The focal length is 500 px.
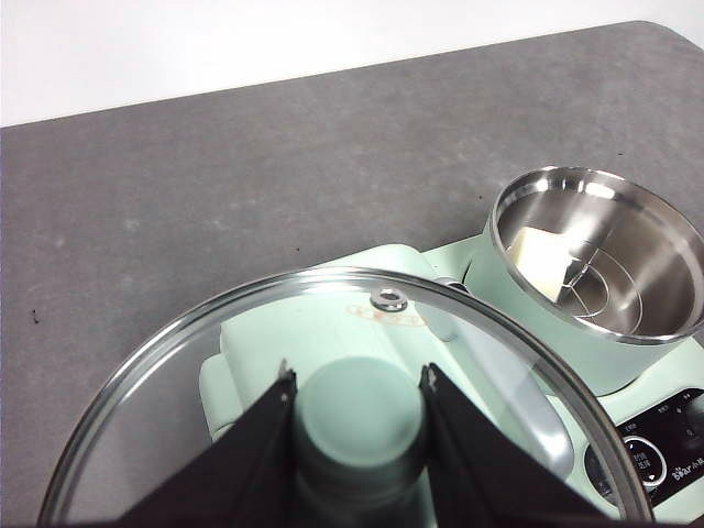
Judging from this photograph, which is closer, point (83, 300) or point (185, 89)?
point (83, 300)

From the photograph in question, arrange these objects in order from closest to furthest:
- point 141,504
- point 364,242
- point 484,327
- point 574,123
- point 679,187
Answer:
point 141,504 < point 484,327 < point 364,242 < point 679,187 < point 574,123

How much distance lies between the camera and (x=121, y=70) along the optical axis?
0.57 metres

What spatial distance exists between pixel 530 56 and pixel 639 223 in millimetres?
495

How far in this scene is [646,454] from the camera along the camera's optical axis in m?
0.34

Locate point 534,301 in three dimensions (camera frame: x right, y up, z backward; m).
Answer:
(0.111, -0.024, -0.321)

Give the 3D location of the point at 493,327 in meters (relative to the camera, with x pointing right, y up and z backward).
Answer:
(0.049, -0.023, -0.183)

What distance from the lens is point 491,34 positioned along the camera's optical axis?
789mm

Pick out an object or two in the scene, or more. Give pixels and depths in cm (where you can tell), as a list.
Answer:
- glass lid (388, 314)
- round dial (637, 453)
- plain grey table (221, 198): 53.0 cm

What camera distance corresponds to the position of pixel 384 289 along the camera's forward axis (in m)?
0.19

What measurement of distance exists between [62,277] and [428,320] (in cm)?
39.1

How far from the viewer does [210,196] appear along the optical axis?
0.53 meters

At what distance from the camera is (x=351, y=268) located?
0.643ft

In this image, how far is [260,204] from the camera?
53.1cm

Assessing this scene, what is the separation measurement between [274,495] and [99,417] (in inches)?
3.12

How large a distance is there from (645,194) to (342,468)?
14.91 inches

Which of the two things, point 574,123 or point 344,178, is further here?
point 574,123

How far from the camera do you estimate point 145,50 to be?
1.865 feet
